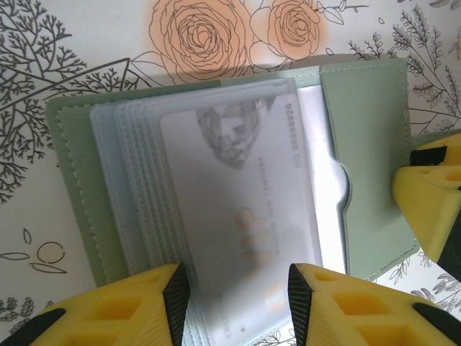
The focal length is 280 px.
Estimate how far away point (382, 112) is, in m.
0.136
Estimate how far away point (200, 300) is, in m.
0.100
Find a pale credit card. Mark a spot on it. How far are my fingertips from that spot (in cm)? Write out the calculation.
Where the fingertips would meet: pixel (238, 276), depth ≈ 9.4 cm
Pale credit card: pixel (238, 180), depth ≈ 10.0 cm
Ahead = object depth - fingertip depth = 10.0 - 9.4 = 0.6 cm
Right of the fingertips ≈ 0.0 cm
Down from the fingertips ≈ -3.2 cm
Straight-line distance = √(ahead² + right² + down²) = √(0.6² + 0.0² + (-3.2)²) = 3.3 cm
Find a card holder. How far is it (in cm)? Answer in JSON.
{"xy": [75, 187], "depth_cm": 9.0}
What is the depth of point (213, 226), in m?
0.098
